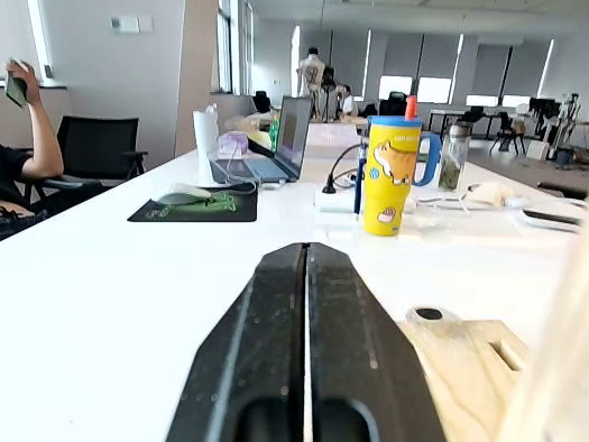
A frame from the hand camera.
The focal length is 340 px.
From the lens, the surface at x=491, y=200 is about 819 millimetres away.
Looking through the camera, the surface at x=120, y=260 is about 491 millimetres away.
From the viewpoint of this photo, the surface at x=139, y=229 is 611 millimetres away.
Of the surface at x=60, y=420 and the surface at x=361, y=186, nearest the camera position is the surface at x=60, y=420.
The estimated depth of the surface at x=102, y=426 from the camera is 245 millimetres.
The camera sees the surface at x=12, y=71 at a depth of 1115 millimetres.
